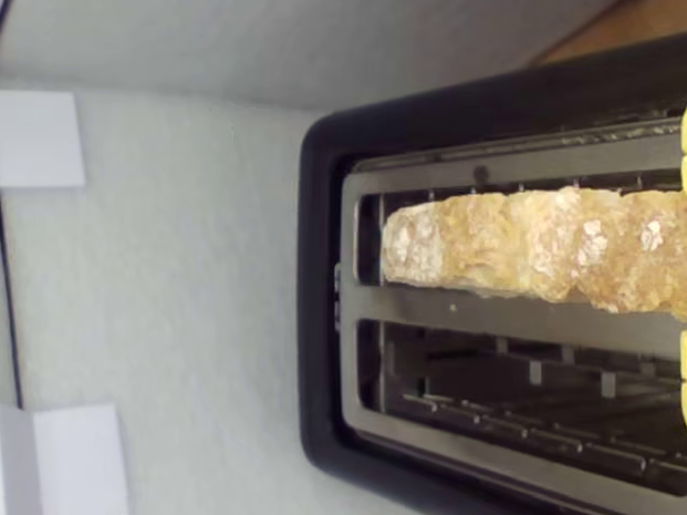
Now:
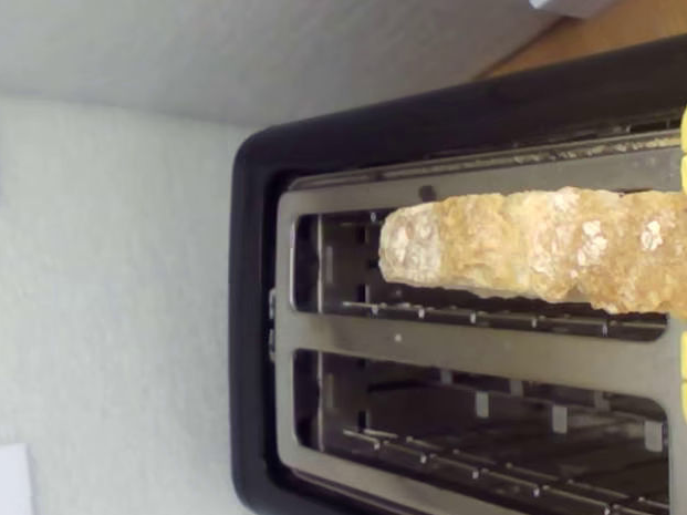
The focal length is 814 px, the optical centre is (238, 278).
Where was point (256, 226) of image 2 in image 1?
[322, 206]
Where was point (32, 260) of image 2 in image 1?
[118, 238]
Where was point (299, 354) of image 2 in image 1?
[362, 324]
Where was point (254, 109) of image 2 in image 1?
[321, 93]
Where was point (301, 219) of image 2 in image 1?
[364, 199]
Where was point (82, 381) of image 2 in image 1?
[164, 348]
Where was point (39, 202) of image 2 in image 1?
[123, 184]
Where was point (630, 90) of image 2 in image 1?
[667, 76]
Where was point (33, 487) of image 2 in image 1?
[122, 442]
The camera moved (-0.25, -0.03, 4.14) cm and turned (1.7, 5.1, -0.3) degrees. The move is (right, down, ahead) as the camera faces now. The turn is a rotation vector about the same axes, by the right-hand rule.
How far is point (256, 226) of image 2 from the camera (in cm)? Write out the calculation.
Match in image 1: (322, 206)
Lens distortion: small
With the camera's turn undone = (322, 206) rotated by (-1.7, -5.1, 0.3) degrees = (249, 231)
Parallax in x = 249 - 256 = -7 px, too small to triangulate
Estimated depth ≈ 49.4 cm
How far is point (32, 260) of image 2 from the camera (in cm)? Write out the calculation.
Match in image 1: (118, 238)
Lens distortion: small
With the camera's turn undone = (118, 238) rotated by (-1.7, -5.1, 0.3) degrees = (43, 261)
Parallax in x = 43 - 32 = 11 px
Pixels from centre = 43 - 238 = -195 px
Depth = (focal length · move right - pixels from centre · move ahead) / parallax = (814 · (-0.25) - (-195) · 4.14) / 11 = (-203.5 - (-807.3)) / 11 = 603.8 / 11 = 54.9 cm
